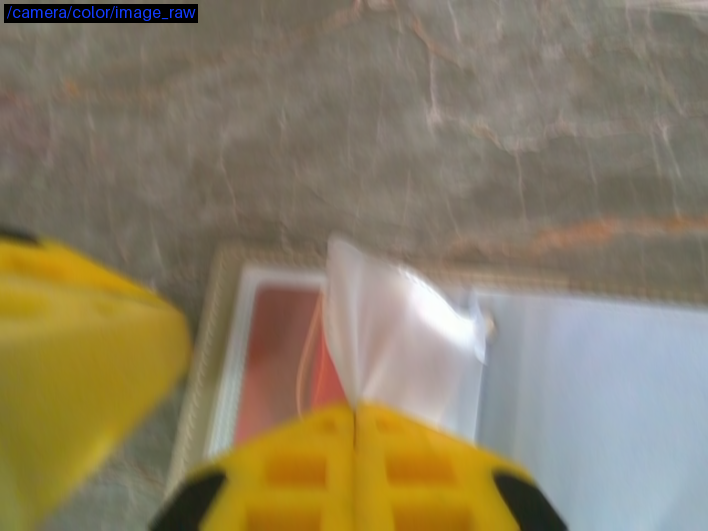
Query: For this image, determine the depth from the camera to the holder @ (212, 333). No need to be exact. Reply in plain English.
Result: Approximately 5 inches.
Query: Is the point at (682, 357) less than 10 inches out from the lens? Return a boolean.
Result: True
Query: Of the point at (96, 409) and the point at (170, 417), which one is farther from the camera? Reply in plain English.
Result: The point at (170, 417) lies farther out.
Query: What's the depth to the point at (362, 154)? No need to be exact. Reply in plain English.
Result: I'd estimate 5 inches.
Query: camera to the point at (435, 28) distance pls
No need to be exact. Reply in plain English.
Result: That's 6 inches.
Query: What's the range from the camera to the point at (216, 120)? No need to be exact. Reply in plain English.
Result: That's 6 inches.
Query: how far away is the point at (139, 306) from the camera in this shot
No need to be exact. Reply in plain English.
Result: It's roughly 3 inches from the lens.
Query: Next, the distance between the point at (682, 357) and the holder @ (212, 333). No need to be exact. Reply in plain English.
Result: It's about 5 inches.
